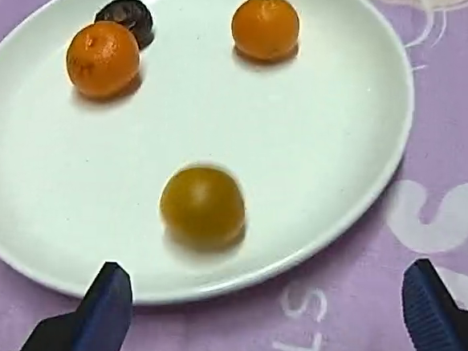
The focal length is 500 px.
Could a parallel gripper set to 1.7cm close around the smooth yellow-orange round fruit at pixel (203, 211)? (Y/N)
N
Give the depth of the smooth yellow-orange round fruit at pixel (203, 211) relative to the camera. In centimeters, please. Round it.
I'd estimate 20cm.
